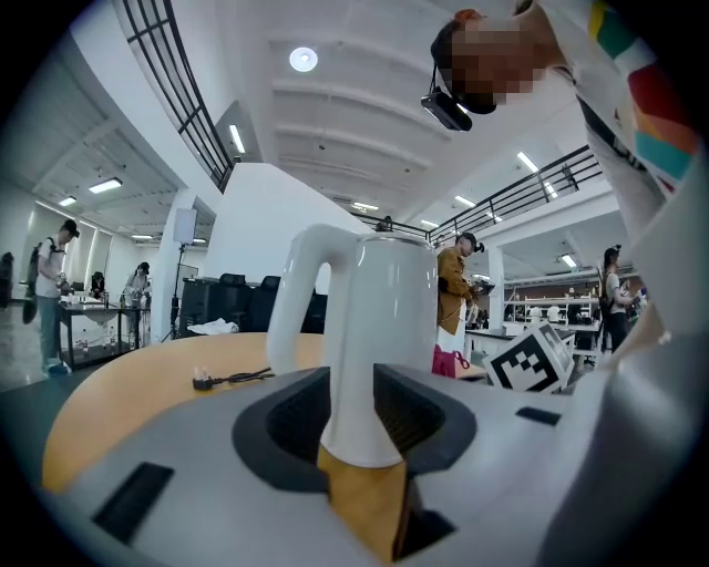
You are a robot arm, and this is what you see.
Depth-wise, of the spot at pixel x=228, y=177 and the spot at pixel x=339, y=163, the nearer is the spot at pixel x=228, y=177.
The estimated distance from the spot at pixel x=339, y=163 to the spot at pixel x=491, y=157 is 5.70 metres.
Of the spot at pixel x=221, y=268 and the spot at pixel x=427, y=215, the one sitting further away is the spot at pixel x=427, y=215.
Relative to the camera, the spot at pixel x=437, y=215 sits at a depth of 8.36 metres.
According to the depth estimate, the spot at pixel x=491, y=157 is 3.60 metres from the camera.
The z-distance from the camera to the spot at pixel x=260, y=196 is 3.08 metres.
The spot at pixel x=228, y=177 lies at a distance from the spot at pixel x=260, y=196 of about 1.20 metres.
